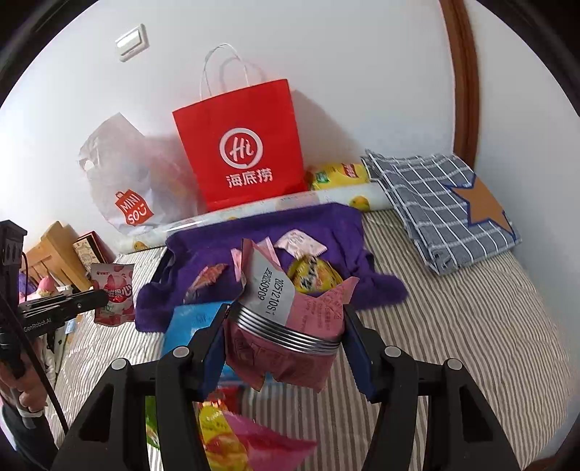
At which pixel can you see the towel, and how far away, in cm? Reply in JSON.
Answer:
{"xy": [326, 221], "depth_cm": 39.4}

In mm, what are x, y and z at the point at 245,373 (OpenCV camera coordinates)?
(-20, 60, 97)

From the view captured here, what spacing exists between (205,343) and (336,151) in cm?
53.1

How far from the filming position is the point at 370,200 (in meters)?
0.403

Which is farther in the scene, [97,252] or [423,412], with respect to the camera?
[97,252]

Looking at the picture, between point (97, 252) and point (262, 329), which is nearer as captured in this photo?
point (262, 329)

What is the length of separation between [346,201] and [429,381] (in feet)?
1.249

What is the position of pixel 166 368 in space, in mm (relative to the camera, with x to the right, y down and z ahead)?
(-40, 39, 60)

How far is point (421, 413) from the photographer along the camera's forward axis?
0.148 m

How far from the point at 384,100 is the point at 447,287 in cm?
43.9

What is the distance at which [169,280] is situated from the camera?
0.349 metres

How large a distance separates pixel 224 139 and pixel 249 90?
0.108m

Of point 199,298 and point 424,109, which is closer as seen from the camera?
point 199,298

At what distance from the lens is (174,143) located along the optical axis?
18.12 inches

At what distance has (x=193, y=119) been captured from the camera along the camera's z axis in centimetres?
34.0

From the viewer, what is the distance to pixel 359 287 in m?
0.249

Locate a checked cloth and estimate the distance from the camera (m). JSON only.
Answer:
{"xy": [446, 203], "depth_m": 0.344}

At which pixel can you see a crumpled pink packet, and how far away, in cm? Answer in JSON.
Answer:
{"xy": [311, 314], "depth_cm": 9.5}

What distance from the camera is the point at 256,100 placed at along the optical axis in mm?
322

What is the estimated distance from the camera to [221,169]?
0.419 metres
